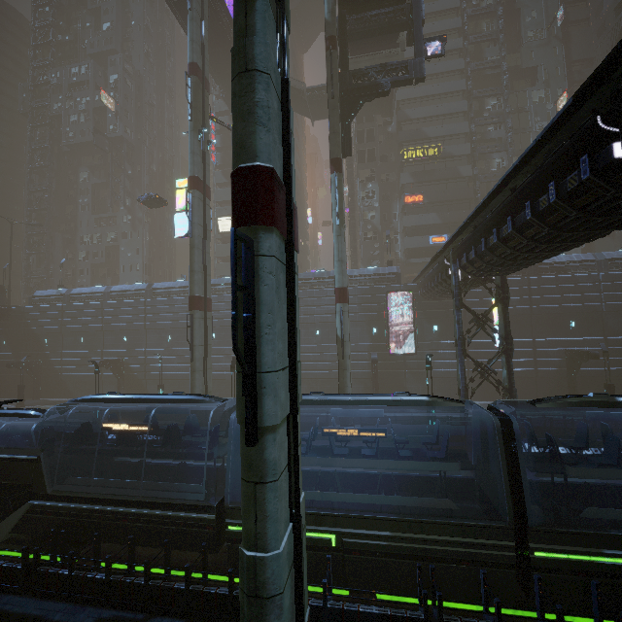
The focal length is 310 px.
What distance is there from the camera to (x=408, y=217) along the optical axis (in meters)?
42.1

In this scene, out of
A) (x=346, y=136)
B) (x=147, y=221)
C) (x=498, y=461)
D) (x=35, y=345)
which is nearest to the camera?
(x=498, y=461)

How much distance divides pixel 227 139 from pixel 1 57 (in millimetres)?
63031

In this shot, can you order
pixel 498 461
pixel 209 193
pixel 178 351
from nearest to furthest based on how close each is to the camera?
pixel 498 461 < pixel 209 193 < pixel 178 351

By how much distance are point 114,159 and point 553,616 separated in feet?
234

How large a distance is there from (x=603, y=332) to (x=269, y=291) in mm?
36674

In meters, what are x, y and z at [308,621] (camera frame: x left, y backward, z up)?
(0.05, -6.66, -6.65)

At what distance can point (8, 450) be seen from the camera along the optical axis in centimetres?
1107

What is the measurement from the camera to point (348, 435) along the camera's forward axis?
912 centimetres

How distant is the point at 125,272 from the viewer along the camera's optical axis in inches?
2165

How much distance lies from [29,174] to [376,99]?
62428mm

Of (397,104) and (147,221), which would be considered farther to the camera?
(147,221)

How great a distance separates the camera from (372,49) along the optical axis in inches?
1260

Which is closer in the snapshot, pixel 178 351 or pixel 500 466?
pixel 500 466

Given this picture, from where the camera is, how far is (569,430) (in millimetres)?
19703

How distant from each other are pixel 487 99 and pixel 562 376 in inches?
1544

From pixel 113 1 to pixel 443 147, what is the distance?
218 ft

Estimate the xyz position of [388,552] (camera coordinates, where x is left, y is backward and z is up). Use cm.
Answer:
(-213, -855, -664)

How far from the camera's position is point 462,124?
41625 mm

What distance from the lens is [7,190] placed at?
226 feet

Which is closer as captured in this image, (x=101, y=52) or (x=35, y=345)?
(x=35, y=345)

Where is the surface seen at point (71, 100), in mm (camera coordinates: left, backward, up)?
(43065, -55906, 37824)

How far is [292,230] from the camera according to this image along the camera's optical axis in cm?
638
